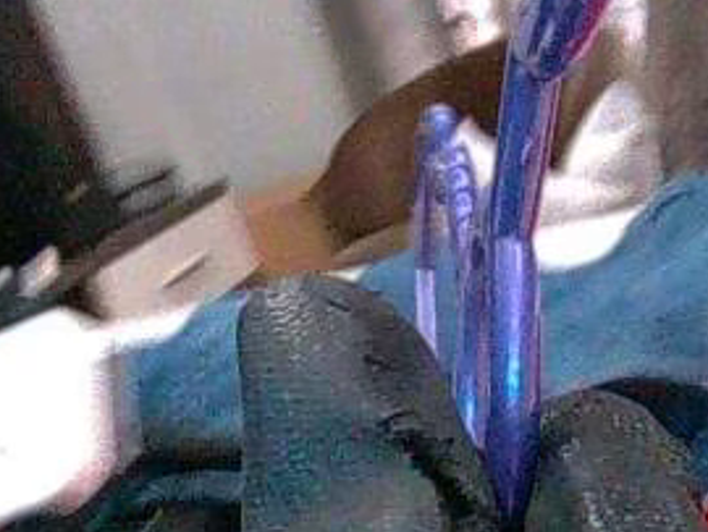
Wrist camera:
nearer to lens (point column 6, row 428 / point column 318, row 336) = point column 318, row 336
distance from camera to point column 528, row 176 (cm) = 8.6
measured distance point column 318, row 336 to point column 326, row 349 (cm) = 0.2
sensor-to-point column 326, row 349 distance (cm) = 8.0
